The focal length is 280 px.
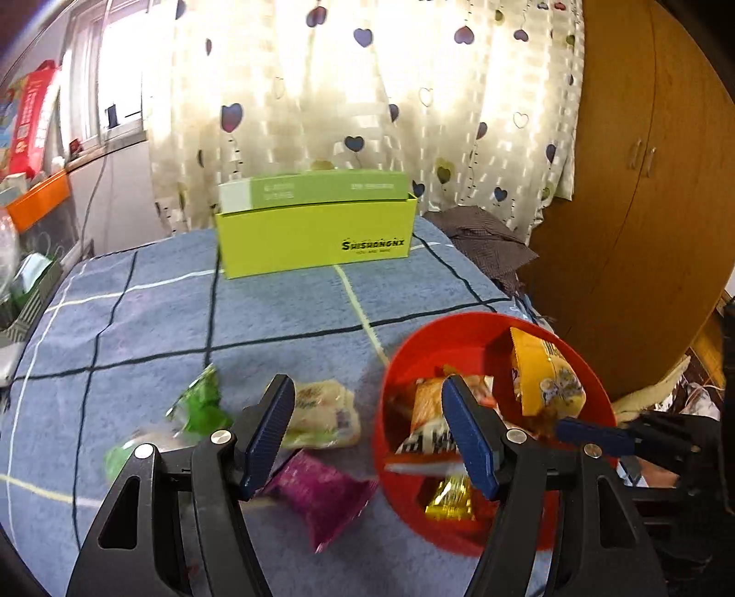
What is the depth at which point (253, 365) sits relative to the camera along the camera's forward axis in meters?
0.249

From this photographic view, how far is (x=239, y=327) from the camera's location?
0.937 ft

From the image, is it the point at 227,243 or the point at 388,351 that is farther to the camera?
the point at 227,243

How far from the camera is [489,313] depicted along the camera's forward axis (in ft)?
0.841

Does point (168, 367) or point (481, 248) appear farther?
point (481, 248)

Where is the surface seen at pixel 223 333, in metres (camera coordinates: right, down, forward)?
(-0.153, 0.027, 0.276)

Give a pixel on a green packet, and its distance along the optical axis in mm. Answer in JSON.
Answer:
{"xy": [202, 404], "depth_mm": 176}

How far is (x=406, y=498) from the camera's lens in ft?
0.426

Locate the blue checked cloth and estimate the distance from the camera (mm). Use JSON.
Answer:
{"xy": [138, 322], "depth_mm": 267}

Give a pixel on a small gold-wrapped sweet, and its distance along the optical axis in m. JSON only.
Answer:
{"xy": [450, 498], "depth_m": 0.151}

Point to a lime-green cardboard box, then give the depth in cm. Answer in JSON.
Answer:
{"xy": [317, 239], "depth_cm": 36.0}

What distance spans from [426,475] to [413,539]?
70mm

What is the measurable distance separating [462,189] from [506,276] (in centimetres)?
31.7

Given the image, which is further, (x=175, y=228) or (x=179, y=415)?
(x=175, y=228)

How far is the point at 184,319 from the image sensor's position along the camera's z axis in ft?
0.928

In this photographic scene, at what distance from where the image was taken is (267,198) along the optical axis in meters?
0.300

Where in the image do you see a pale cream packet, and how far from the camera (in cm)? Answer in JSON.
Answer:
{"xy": [322, 413], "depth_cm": 20.3}

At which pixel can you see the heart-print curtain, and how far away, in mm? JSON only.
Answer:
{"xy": [368, 92], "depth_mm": 494}

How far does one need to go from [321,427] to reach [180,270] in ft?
1.068

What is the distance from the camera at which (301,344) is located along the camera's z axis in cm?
27.7

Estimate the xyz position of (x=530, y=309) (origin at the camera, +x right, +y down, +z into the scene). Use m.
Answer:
(0.450, 0.003, 0.676)

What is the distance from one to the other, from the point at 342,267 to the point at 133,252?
389 mm

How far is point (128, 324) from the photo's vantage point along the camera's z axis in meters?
0.261
